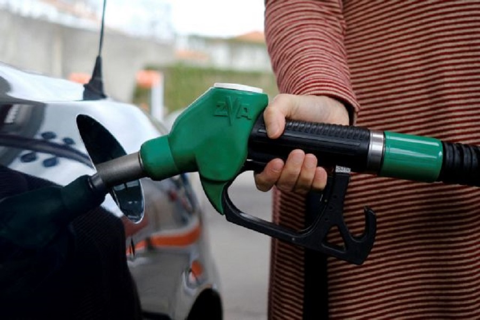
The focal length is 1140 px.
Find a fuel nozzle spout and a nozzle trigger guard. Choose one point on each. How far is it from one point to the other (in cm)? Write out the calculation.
Fuel nozzle spout: at (118, 171), depth: about 115.1 cm
Nozzle trigger guard: at (320, 223), depth: about 119.6 cm
Gap in the image plane: about 21.4 cm
Depth gap = 119.6 - 115.1 = 4.5 cm
Distance = sqrt(gap in the image plane^2 + depth gap^2) = sqrt(21.4^2 + 4.5^2) = 21.9 cm
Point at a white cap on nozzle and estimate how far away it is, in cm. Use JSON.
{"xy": [238, 87], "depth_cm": 114.8}
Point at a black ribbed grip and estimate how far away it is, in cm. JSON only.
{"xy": [313, 142], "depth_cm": 115.8}
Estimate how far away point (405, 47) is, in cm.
141.3
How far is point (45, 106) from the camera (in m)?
1.197
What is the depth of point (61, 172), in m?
1.158
